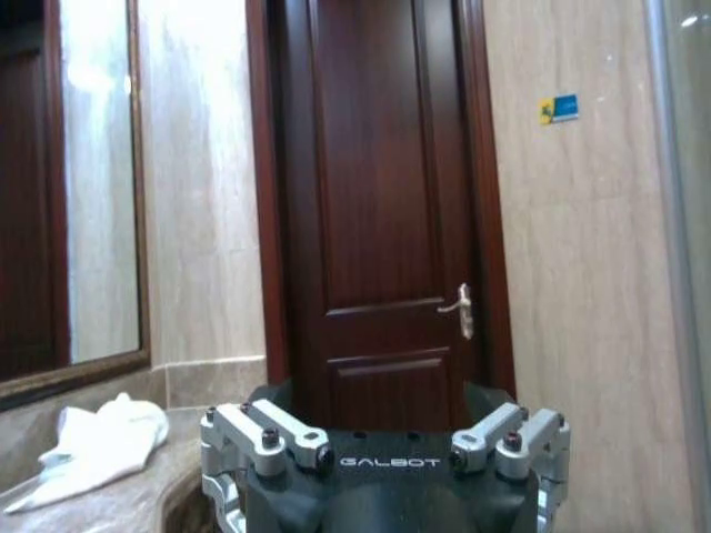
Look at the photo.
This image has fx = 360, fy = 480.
What distance is the spot at (511, 371) from the camera at?
A: 118.8 cm
B: 780.1 cm
C: 416.6 cm
D: 222.4 cm
Answer:
A
The spot at (424, 252) is how far from the camera?
A: 37.2 cm
B: 70.9 cm
C: 135.0 cm
Answer:
C
depth of the spot at (343, 42)
A: 372.2 cm
B: 229.9 cm
C: 142.0 cm
D: 602.4 cm
Answer:
C
the spot at (653, 49) further than 200 cm from cam
A: Yes
B: No
Answer:
B
What depth does the camera see the spot at (336, 409) at?
A: 403.0 cm
B: 136.3 cm
C: 234.4 cm
Answer:
B
please estimate depth for the spot at (637, 334)
A: 117.5 cm
B: 67.2 cm
Answer:
A
Is the camera more than 200 cm away from the spot at (631, 490)?
A: No
B: Yes
Answer:
A
